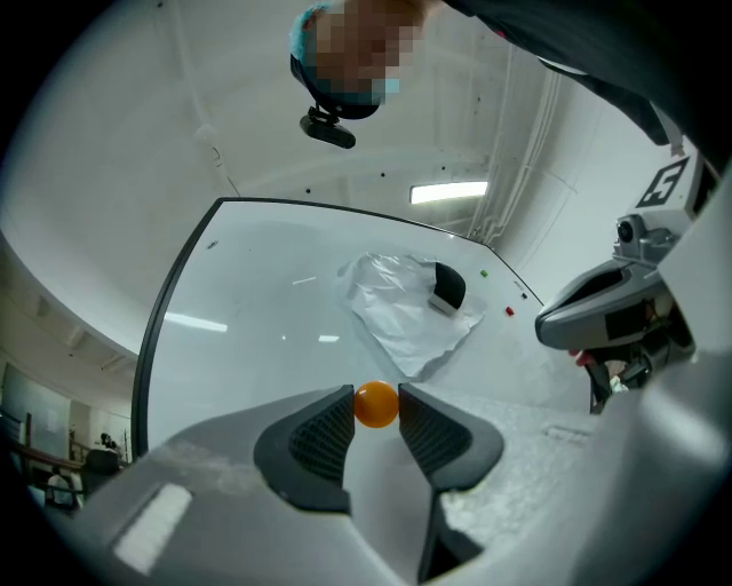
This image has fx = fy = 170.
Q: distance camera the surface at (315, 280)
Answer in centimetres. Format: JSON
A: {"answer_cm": 24.1}
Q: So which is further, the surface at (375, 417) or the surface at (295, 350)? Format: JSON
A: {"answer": "surface at (295, 350)"}
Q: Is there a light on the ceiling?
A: Yes, there is.
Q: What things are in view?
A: Gripper jaws, orange ball, white table, crumpled sheet, black and white object, another robot gripper, ceiling light, person.
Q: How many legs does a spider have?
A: A spider has eight legs.
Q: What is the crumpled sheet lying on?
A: The crumpled sheet is lying on the white table.
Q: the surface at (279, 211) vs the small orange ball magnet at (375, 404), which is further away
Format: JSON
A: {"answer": "surface at (279, 211)"}
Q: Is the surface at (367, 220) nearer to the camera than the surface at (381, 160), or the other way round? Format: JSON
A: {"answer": "surface at (367, 220)"}
